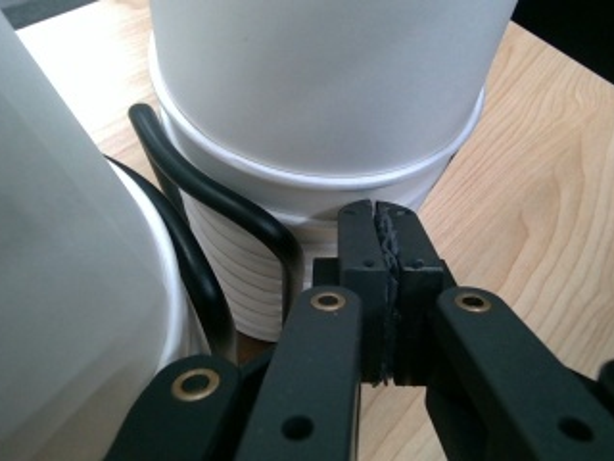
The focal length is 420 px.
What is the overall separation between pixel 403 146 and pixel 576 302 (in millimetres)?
208

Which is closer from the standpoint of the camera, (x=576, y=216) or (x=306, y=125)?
(x=306, y=125)

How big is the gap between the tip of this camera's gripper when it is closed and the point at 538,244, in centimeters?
20.1

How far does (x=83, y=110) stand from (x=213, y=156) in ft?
0.694

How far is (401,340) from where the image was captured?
0.266 ft

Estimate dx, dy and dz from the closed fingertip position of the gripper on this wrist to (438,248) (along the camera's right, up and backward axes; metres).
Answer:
(0.065, -0.004, -0.140)

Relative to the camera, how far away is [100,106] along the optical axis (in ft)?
0.911

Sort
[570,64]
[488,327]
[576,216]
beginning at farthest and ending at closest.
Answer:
[570,64] → [576,216] → [488,327]

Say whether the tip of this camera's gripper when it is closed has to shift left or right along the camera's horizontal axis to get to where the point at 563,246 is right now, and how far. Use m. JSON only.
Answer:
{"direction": "right", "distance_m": 0.153}

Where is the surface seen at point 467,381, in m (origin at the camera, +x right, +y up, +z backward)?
(0.024, -0.022, -0.060)

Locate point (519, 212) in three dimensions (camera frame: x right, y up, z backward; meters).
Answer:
(0.144, 0.012, -0.274)

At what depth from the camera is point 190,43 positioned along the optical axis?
0.302ft

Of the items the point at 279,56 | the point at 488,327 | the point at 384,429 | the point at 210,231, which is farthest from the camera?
the point at 384,429

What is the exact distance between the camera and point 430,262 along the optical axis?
0.079m

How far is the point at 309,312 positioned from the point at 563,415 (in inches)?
1.52

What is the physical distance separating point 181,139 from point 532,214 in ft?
0.813

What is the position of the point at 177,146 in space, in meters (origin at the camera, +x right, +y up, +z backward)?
(-0.036, 0.023, -0.118)

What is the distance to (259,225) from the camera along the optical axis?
4.03 inches

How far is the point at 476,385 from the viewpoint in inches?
2.22

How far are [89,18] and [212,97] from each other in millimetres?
290

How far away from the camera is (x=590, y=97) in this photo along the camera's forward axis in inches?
13.84

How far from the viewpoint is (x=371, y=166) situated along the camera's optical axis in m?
0.093

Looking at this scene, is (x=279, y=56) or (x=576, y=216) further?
(x=576, y=216)

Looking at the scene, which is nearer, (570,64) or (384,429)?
(384,429)

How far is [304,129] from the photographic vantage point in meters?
0.097

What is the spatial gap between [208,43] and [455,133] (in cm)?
6.8

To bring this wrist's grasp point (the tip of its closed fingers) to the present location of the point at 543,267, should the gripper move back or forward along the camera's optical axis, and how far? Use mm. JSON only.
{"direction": "forward", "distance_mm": 141}
